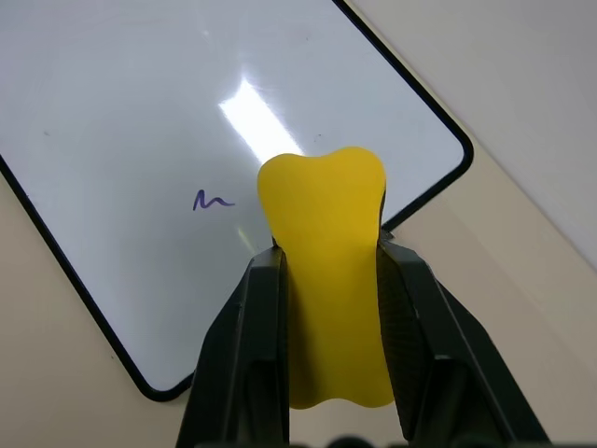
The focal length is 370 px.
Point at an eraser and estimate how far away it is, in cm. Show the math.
Pixel: (332, 270)
Edges: (321, 156), (329, 398)
Size in pixels = √((329 - 321)² + (398 - 156)²) = 242 px
Real size ≈ 6.4 cm
Depth = focal length · real size / size in pixels = 370 · 6.4 / 242 = 9.8 cm
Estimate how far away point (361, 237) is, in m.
0.096
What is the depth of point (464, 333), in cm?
6.5
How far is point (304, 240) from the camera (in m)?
0.095
